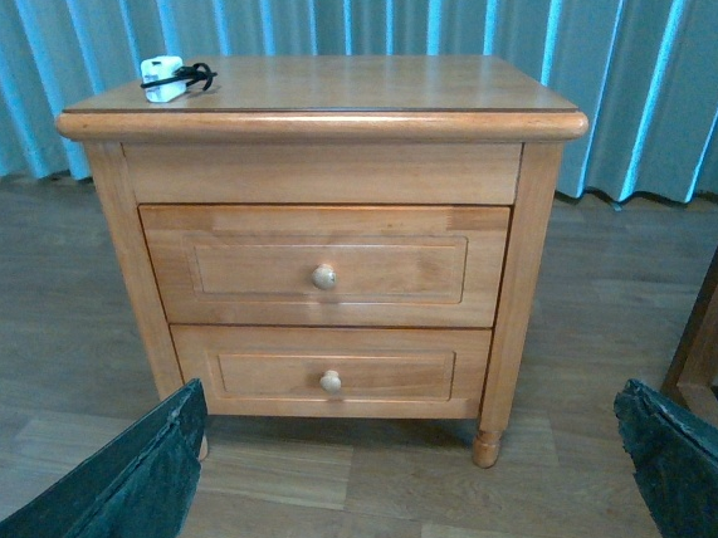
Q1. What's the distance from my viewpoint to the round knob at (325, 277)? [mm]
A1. Approx. 519 mm

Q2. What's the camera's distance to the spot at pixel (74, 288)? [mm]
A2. Approx. 1138 mm

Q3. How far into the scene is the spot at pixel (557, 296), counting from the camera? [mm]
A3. Approx. 1078 mm

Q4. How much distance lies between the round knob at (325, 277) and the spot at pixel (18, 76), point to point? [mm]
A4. Approx. 1591 mm

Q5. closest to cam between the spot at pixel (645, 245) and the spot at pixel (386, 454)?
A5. The spot at pixel (386, 454)

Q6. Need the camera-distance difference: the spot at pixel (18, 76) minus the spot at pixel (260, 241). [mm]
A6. Approx. 1051 mm

